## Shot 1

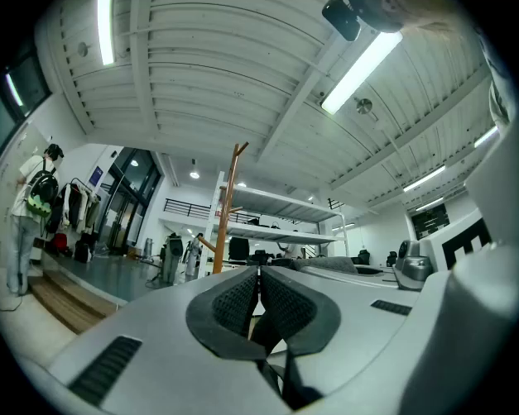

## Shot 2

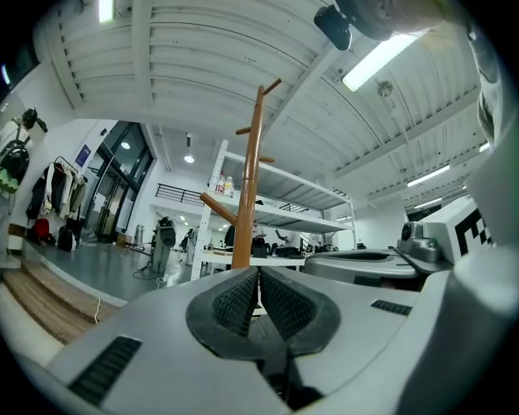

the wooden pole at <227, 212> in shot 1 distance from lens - 0.51 m
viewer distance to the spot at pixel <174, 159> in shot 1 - 4.76 m
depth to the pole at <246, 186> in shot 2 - 0.24 m
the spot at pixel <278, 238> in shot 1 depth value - 1.67 m
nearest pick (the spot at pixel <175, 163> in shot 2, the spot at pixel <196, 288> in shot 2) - the spot at pixel <196, 288> in shot 2
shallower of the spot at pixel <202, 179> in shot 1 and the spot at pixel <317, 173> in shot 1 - the spot at pixel <317, 173> in shot 1
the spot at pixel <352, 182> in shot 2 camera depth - 2.95 m
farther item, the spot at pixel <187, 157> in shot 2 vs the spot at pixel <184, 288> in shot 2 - the spot at pixel <187, 157> in shot 2
